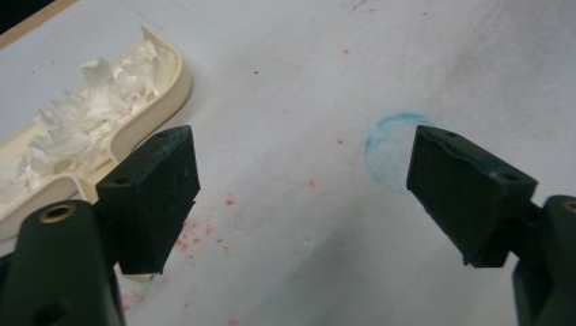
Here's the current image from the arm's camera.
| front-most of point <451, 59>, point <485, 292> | Point <485, 292> |
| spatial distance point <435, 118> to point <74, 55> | 12.4 in |
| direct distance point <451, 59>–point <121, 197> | 7.4 in |
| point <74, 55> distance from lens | 10.9 in |
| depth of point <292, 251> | 5.6 in |
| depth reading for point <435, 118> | 6.3 in |
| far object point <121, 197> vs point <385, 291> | Point <385, 291> |
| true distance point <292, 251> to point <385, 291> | 1.7 in |
